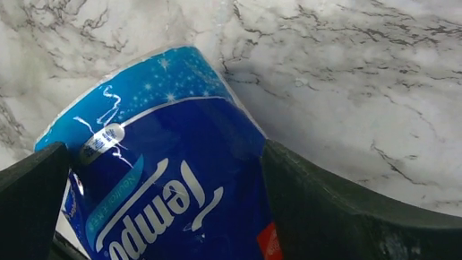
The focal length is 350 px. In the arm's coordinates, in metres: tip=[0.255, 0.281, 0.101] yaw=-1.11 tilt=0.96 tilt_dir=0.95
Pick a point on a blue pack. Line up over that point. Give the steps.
Blue pack: pixel (167, 210)
Going straight down, the gripper lands at: (164, 148)
Gap right in the image ≈ 0.011 m
Gap up in the image ≈ -0.020 m
Image right, in the arm's axes = (cos(yaw), sin(yaw)) = (cos(-1.11), sin(-1.11)) = (0.445, -0.896)
Image up, in the arm's axes = (-sin(yaw), cos(yaw)) = (0.896, 0.445)
Move = gap right × image right + gap up × image up = 0.011 × (0.445, -0.896) + (-0.020) × (0.896, 0.445) = (-0.013, -0.019) m
Target = tip + move = (0.255, 0.281) + (-0.013, -0.019) = (0.242, 0.262) m
Distance to move = √((-0.013)² + (-0.019)²) = 0.023 m
Lined up to begin with (within 0.02 m)? 0.023 ≥ 0.02, so no
